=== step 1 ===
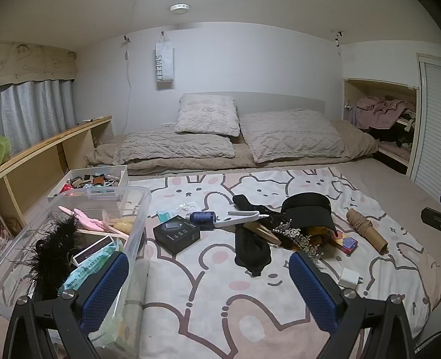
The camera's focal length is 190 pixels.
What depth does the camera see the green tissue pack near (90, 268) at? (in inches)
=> 8.6 inches
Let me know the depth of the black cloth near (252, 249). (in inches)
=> 18.8 inches
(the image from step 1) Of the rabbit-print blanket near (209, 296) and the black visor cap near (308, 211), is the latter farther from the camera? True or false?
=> true
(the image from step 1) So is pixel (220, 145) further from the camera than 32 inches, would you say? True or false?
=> true
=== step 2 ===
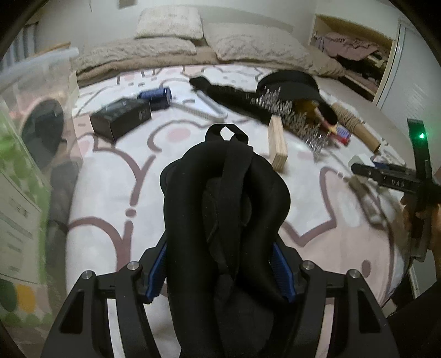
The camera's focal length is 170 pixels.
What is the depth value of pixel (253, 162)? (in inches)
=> 4.6 inches
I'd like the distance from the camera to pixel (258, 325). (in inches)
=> 3.0 inches
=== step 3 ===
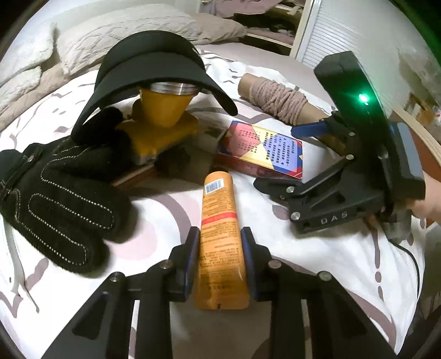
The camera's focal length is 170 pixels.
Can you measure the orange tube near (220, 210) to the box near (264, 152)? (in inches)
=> 3.4 inches
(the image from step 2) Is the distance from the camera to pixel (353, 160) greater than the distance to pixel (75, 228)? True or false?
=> true
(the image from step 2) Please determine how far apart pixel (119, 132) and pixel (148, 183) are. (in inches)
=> 5.7 inches
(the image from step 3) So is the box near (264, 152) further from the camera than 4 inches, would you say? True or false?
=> true
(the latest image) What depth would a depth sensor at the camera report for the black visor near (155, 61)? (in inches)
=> 3.4 inches
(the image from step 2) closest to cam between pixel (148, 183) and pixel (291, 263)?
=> pixel (291, 263)
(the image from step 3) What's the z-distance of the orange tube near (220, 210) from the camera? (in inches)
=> 4.6 inches
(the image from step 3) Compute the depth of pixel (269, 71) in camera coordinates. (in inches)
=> 14.2 inches
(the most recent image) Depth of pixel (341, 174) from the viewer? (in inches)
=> 4.6 inches
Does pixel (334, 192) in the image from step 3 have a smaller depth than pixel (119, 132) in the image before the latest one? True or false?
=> true
